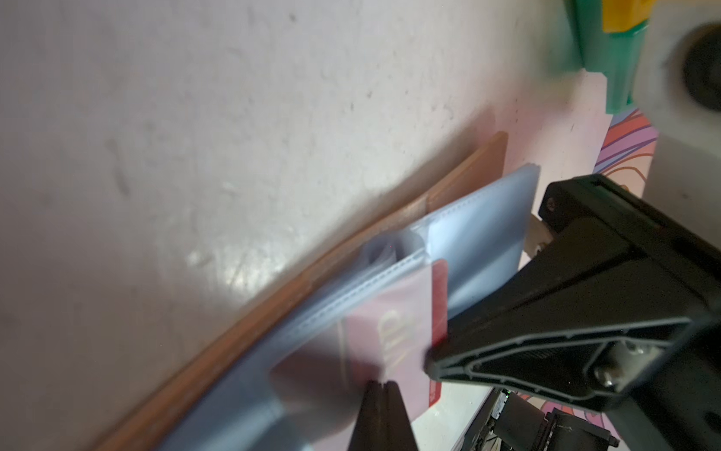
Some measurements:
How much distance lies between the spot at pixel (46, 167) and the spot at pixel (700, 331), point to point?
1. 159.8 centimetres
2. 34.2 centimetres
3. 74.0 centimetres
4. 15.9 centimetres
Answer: 4
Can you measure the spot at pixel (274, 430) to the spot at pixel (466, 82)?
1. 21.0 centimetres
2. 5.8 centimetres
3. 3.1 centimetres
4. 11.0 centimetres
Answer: 4
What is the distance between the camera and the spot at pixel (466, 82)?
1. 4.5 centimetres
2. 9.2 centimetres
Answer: 2
